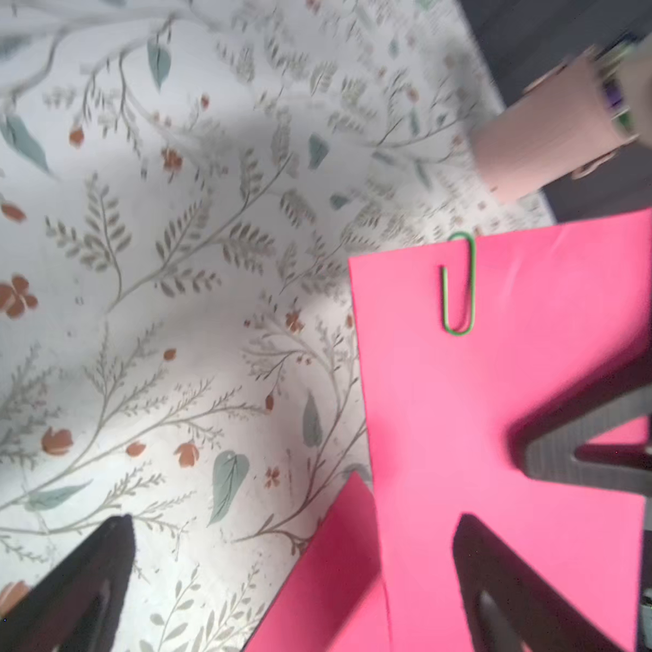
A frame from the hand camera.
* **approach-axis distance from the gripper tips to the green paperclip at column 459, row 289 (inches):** 1.6
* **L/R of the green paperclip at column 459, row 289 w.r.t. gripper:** right
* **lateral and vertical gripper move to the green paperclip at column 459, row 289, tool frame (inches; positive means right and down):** 2.0, -1.9
